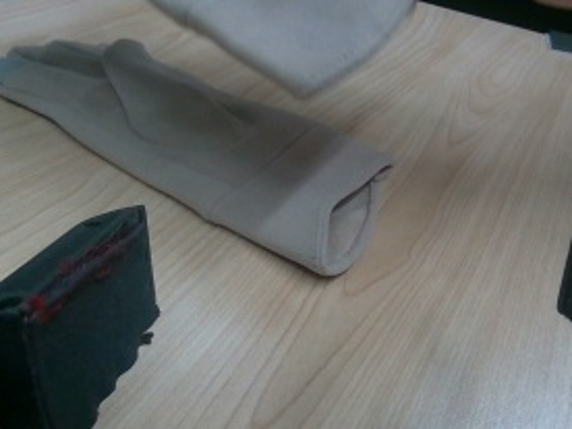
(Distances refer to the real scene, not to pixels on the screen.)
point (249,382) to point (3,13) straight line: 14.3 in
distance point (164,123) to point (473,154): 6.6 in
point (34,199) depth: 7.9 in
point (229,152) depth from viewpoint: 9.0 in
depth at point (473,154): 9.6 in
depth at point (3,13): 14.1 in
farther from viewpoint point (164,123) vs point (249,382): point (164,123)
